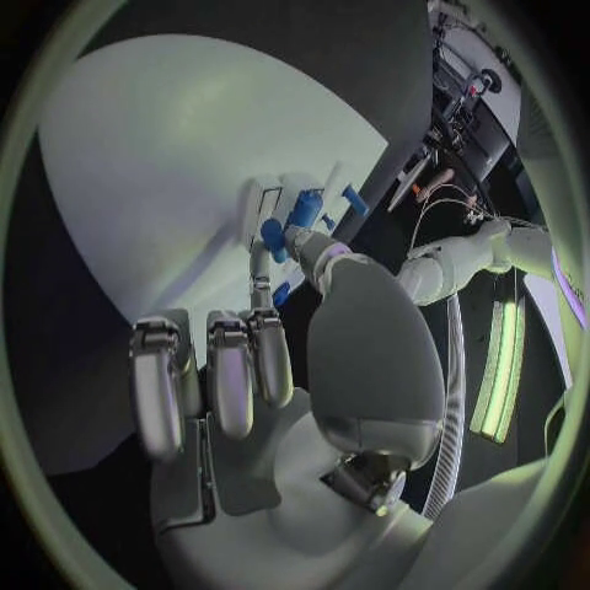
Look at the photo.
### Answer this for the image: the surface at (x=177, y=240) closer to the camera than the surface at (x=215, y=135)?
No

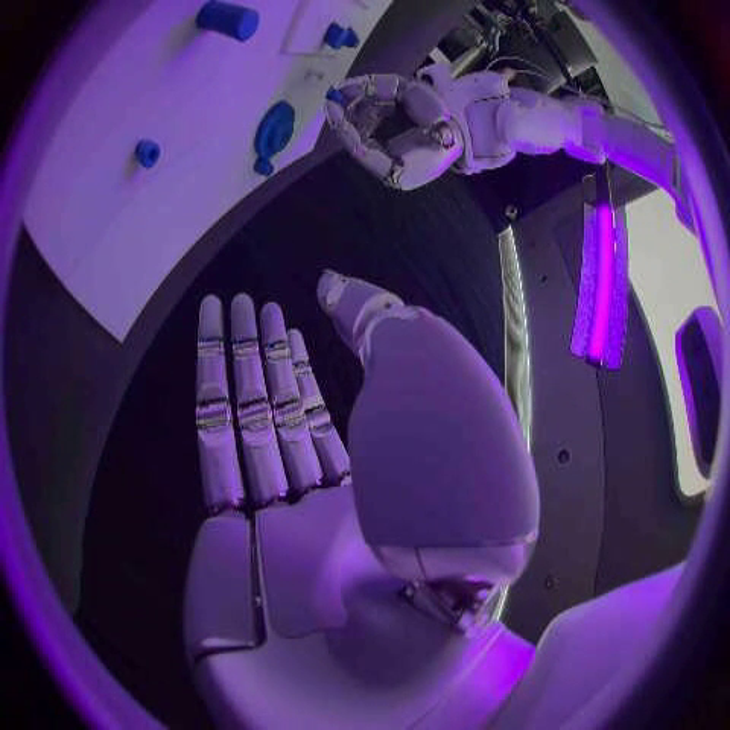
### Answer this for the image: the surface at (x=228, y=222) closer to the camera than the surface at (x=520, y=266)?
Yes

